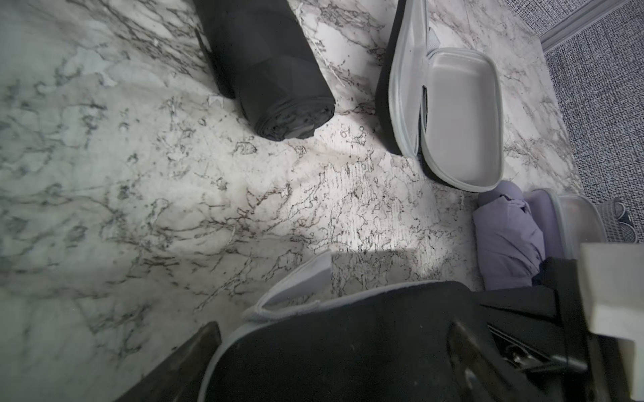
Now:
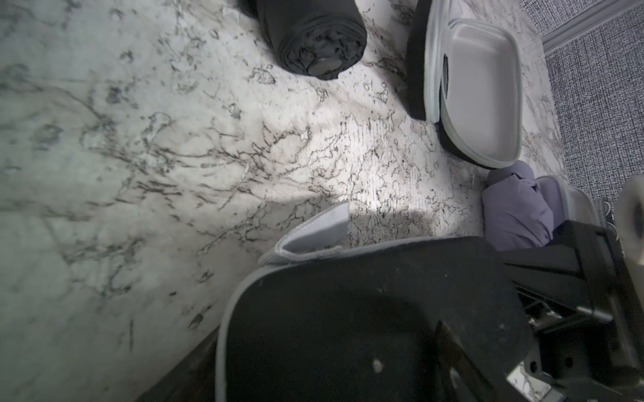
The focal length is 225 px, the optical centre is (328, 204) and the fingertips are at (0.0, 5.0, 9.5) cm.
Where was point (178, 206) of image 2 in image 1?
[176, 274]
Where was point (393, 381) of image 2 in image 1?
out of view
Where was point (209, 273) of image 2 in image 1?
[204, 327]
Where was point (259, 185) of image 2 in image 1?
[244, 244]
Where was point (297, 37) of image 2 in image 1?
[270, 118]
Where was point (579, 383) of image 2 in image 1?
out of view
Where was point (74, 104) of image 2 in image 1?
[95, 206]
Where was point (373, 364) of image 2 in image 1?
out of view
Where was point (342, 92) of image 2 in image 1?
[320, 145]
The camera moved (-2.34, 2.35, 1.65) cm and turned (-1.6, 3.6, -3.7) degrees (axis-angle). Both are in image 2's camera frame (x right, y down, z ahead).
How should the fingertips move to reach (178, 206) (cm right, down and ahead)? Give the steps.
Match in image 1: (176, 274)
Lens distortion: small, but non-square pixels can throw off triangulation
Estimated depth ≈ 9.0 cm
Right of the camera = (x − centre x) × depth ÷ focal length = (178 − 328) × 9.0 ÷ 225 = -6.0 cm
Down from the camera = (y − centre y) × depth ÷ focal length = (206 − 204) × 9.0 ÷ 225 = 0.1 cm
Offset = (right, down, depth) − fingertips = (-6.0, 0.1, 9.0) − (0.0, 5.0, 9.5) = (-6.0, -4.9, -0.5) cm
Would closing now pinch that exact spot? no
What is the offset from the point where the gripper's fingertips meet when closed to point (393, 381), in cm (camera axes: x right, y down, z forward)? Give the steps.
Match in image 1: out of view, so can't triangulate
Estimated depth ≈ 7.5 cm
Right of the camera ≈ 2.2 cm
Down from the camera ≈ 5.5 cm
Offset = (right, down, depth) − fingertips = (2.2, 5.5, 7.5) − (0.0, 5.0, 9.5) = (2.2, 0.5, -2.0) cm
Would closing now pinch that exact spot? maybe
